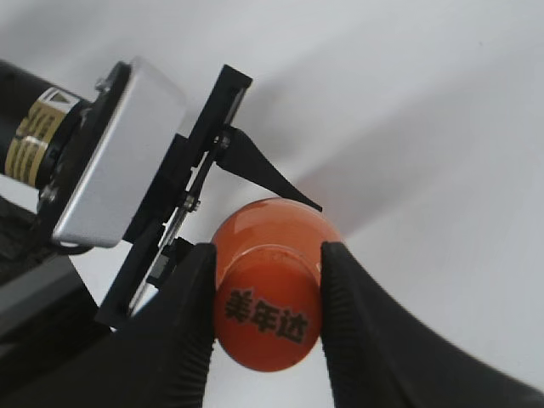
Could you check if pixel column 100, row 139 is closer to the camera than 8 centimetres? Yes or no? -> no
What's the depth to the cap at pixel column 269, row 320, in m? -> roughly 0.110 metres
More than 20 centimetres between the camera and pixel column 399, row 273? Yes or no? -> yes
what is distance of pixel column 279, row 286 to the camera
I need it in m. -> roughly 0.111 metres
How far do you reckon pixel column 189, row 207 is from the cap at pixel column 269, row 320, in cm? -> roughly 12.1 centimetres
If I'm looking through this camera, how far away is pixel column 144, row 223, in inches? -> roughly 8.6 inches
